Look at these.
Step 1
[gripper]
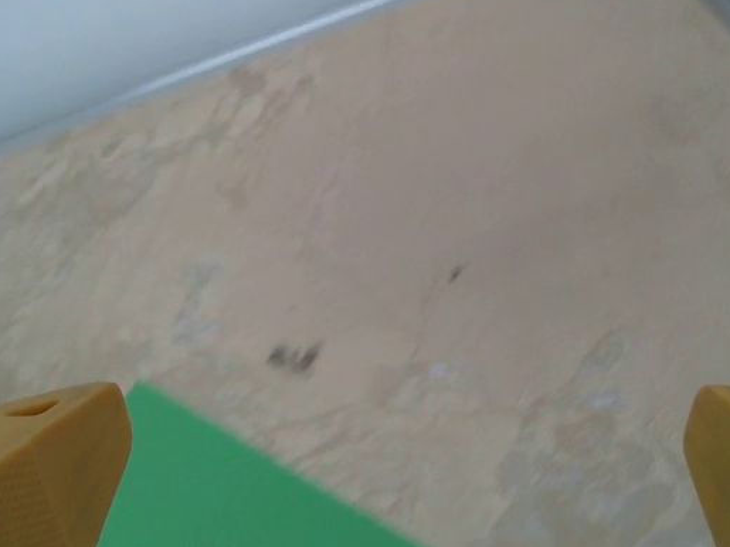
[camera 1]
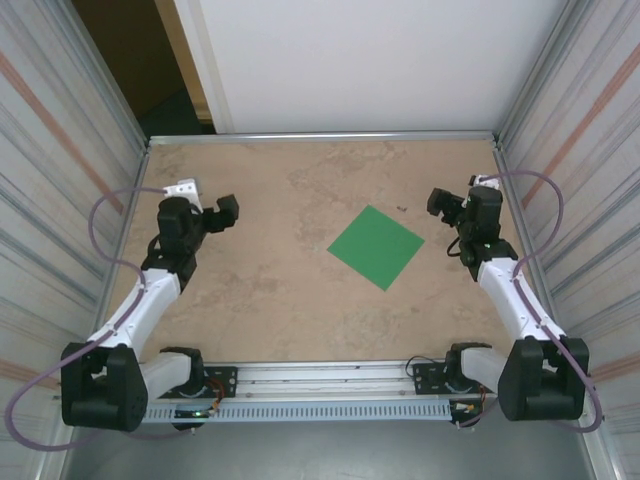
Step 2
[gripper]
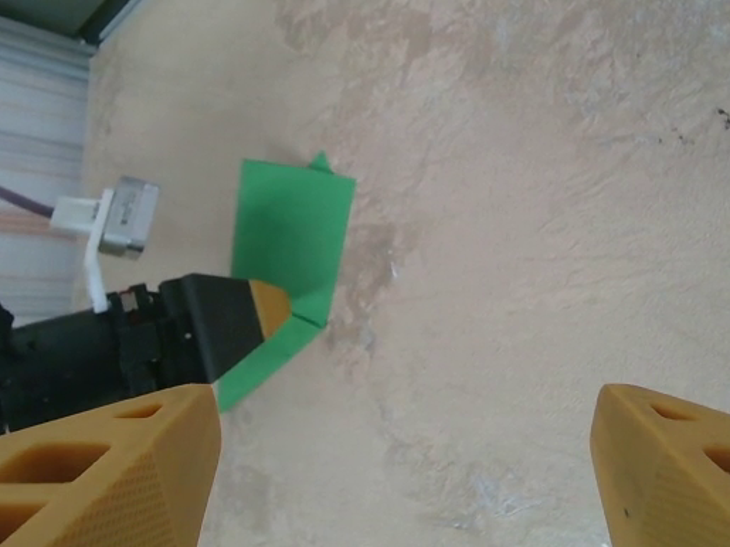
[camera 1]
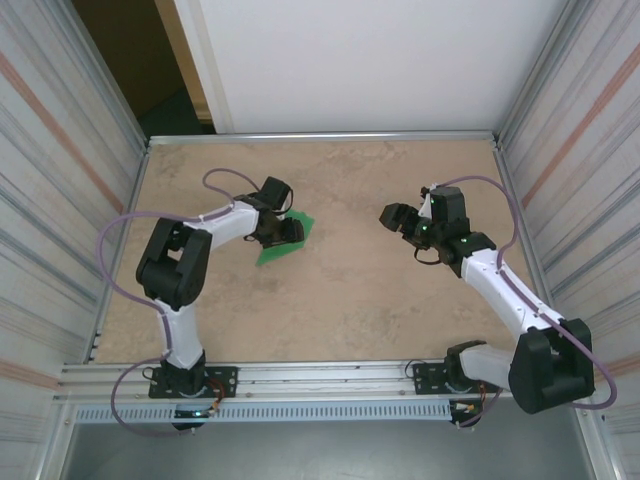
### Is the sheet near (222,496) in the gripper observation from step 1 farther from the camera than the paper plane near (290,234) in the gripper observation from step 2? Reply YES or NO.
NO.

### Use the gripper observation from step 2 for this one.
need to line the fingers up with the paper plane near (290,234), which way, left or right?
Left.

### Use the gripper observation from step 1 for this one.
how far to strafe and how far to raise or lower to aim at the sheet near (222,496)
9.2 cm to the left, 18.0 cm down.

